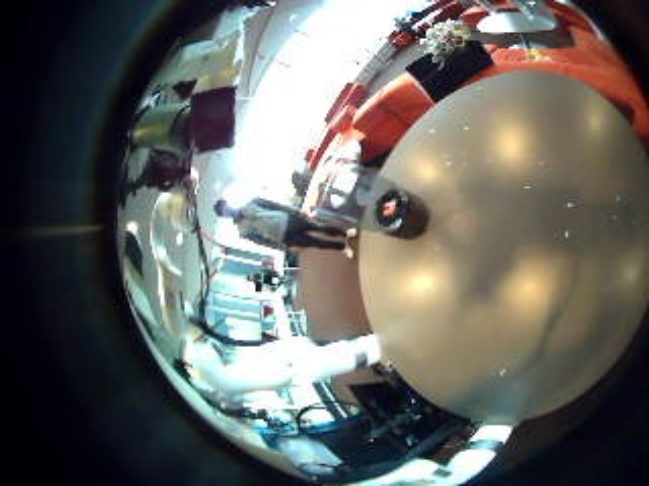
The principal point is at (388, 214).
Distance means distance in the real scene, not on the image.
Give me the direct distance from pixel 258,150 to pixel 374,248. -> The distance is about 5.904m.
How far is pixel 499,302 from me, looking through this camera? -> The depth is 0.207m.
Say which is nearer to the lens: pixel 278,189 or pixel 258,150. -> Pixel 258,150, it seems.
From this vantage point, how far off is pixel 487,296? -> 0.227m from the camera.
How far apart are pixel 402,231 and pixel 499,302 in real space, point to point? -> I'd say 0.241m.
